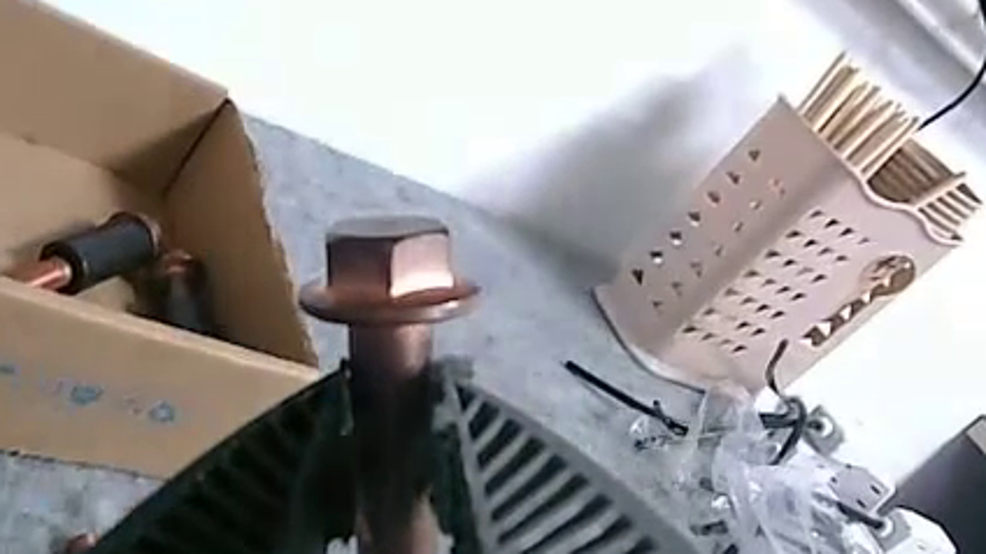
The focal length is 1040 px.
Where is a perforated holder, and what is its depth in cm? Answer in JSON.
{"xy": [784, 250], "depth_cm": 56.4}
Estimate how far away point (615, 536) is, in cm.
9.8
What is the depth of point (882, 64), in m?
0.67
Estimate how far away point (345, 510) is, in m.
0.12
